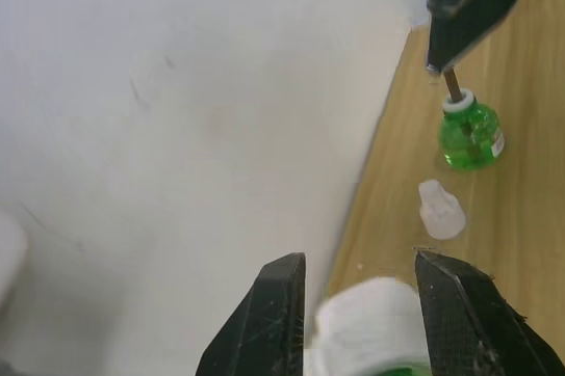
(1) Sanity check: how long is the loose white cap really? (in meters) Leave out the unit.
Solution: 0.044
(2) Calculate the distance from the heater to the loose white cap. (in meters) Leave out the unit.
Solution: 0.109
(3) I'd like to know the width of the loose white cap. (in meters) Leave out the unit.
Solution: 0.027
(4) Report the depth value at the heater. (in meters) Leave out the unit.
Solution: 0.216
